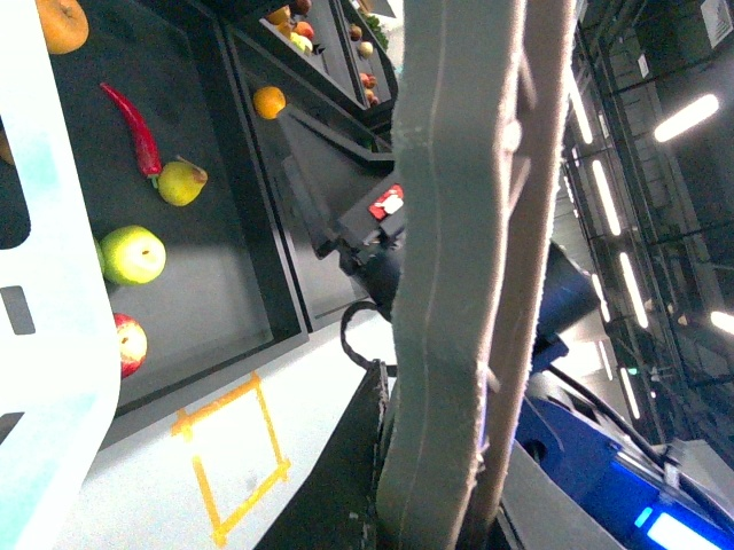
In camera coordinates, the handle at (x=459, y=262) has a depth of 2 in.
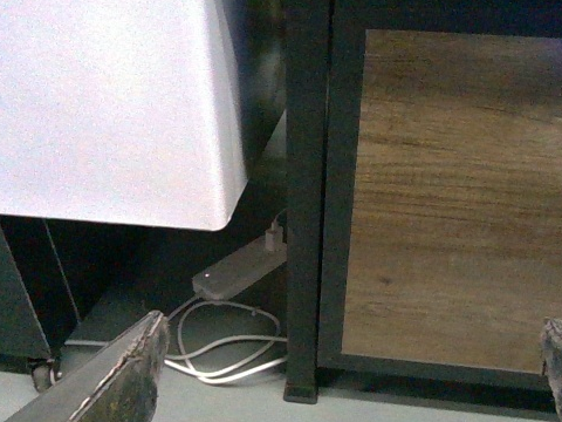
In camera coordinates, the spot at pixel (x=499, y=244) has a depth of 19 in.
